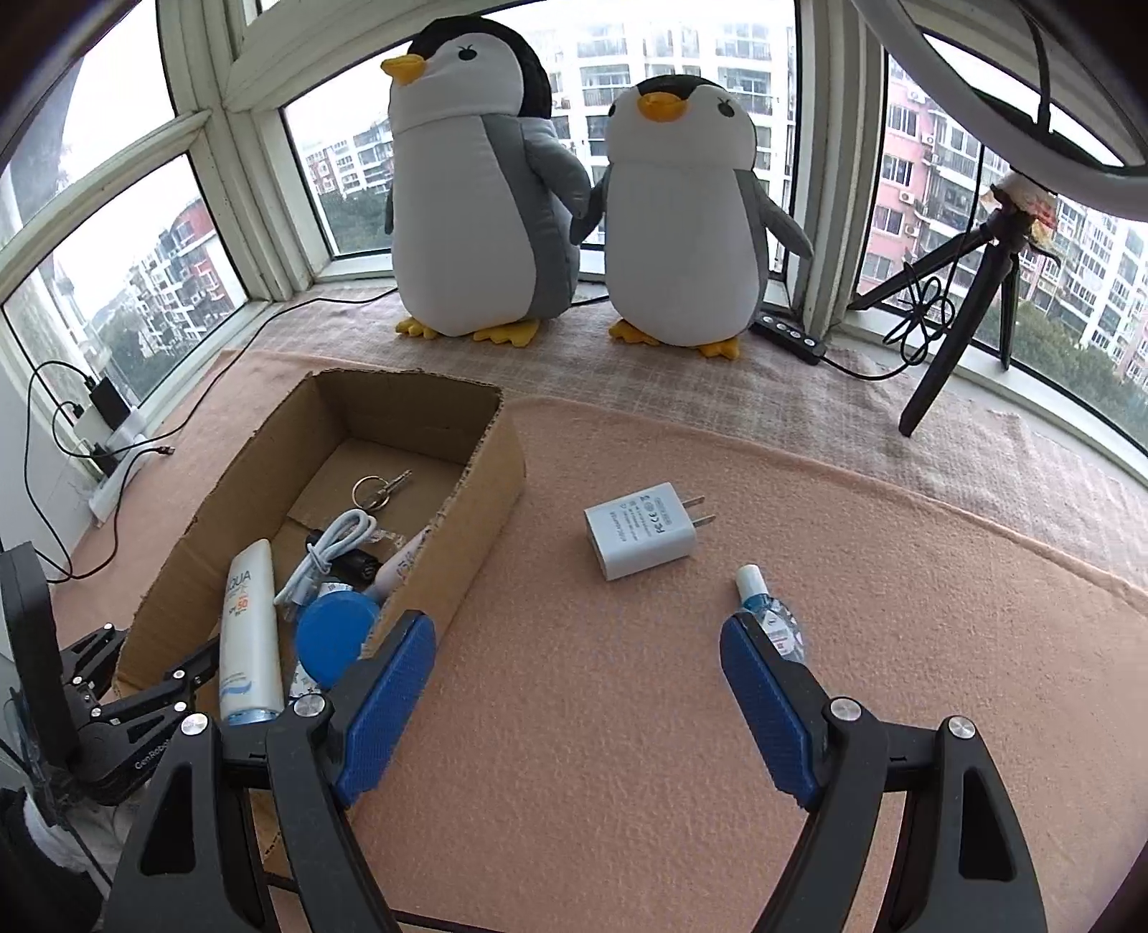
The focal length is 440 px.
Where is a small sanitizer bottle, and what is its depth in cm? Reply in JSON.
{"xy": [768, 611], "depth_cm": 18.1}
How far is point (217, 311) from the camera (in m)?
0.472
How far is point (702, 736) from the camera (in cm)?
16.6
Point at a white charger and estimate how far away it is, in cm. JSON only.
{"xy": [641, 530], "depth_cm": 20.6}
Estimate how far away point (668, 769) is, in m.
0.160
